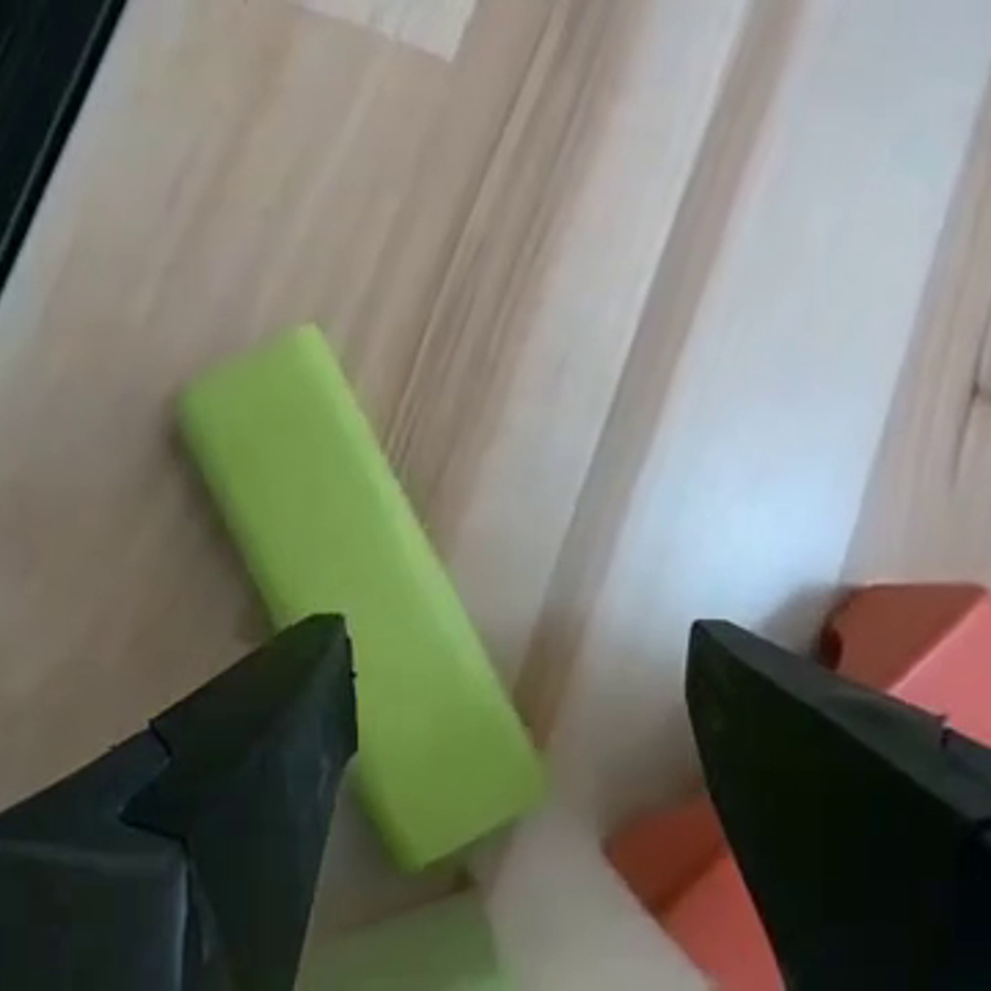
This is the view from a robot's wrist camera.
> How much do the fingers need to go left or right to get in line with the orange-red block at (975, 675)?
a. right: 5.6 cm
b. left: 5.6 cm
a.
